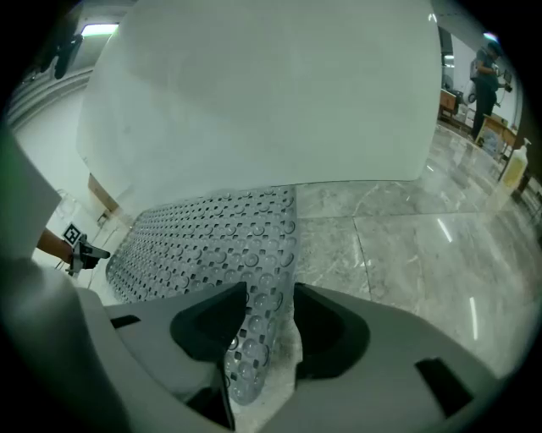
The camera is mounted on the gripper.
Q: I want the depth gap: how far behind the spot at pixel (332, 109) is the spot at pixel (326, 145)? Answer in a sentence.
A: The extra depth of the spot at pixel (326, 145) over the spot at pixel (332, 109) is 5.4cm.
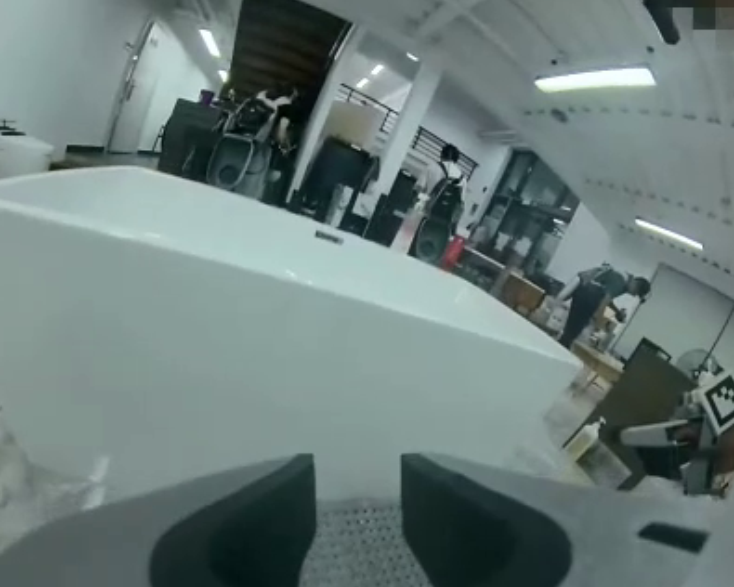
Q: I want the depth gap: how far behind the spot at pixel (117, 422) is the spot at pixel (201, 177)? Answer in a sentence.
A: The extra depth of the spot at pixel (201, 177) over the spot at pixel (117, 422) is 217.5cm.
